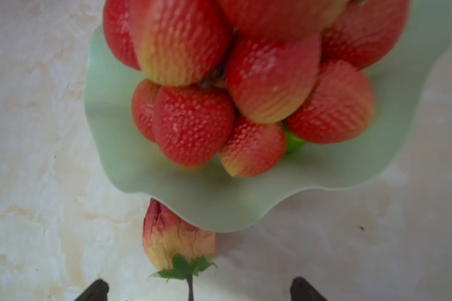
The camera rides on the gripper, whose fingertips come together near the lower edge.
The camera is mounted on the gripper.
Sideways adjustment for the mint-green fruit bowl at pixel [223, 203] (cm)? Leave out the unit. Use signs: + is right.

1.6

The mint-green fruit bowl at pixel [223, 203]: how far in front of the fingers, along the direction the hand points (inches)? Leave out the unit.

1.5

